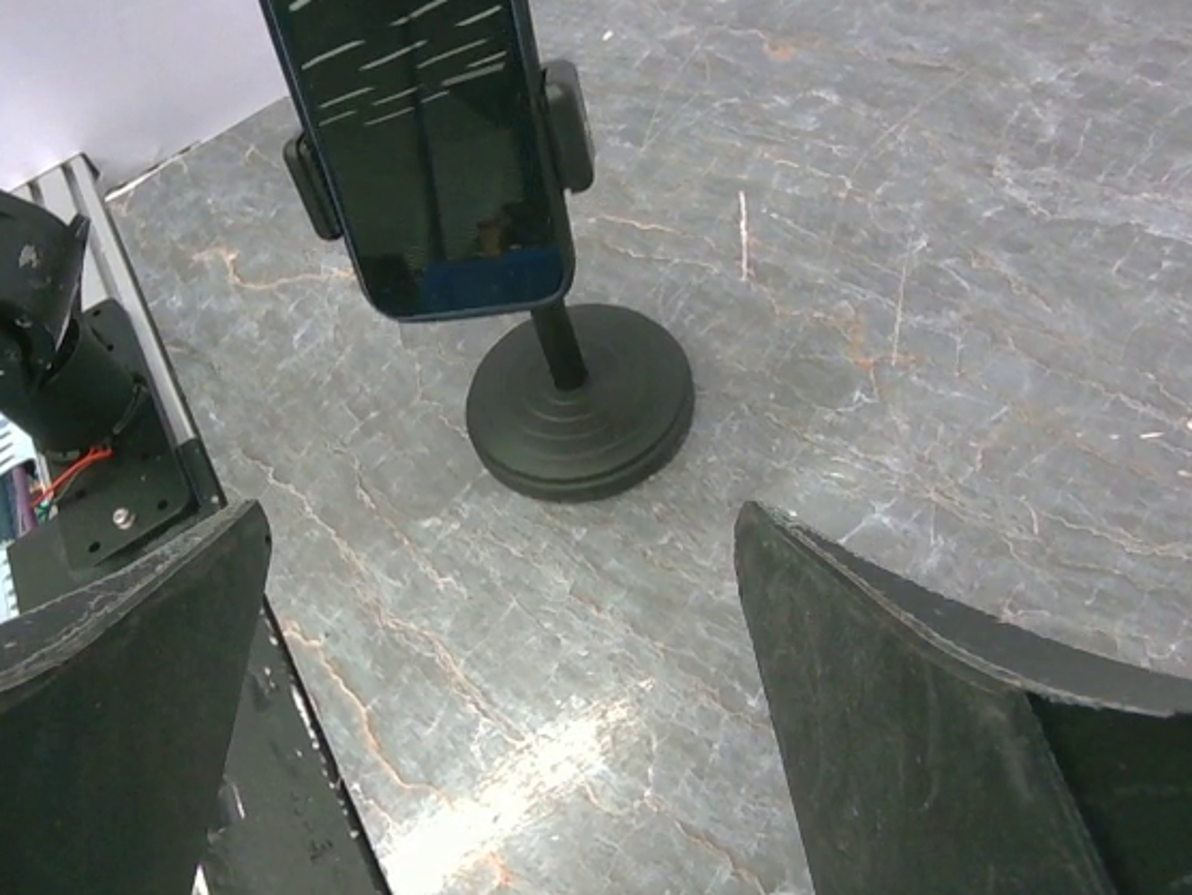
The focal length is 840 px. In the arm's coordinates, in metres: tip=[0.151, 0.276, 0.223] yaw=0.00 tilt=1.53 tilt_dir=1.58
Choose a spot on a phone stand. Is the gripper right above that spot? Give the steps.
Phone stand: pixel (585, 395)
Spot straight below the gripper: (641, 798)
Gap right in the image ≈ -0.006 m
Gap up in the image ≈ 0.173 m
Image right, in the arm's axes = (cos(yaw), sin(yaw)) = (cos(0.00), sin(0.00)) = (1.000, 0.000)
Image up, in the arm's axes = (-sin(yaw), cos(yaw)) = (0.000, 1.000)
Move = gap right × image right + gap up × image up = -0.006 × (1.000, 0.000) + 0.173 × (0.000, 1.000) = (-0.006, 0.173) m
Goal = tip + move = (0.151, 0.276) + (-0.006, 0.173) = (0.145, 0.449) m
Length of the move = √((-0.006)² + 0.173²) = 0.173 m
Lined up (within 0.02 m)? 0.173 ≥ 0.02, so no
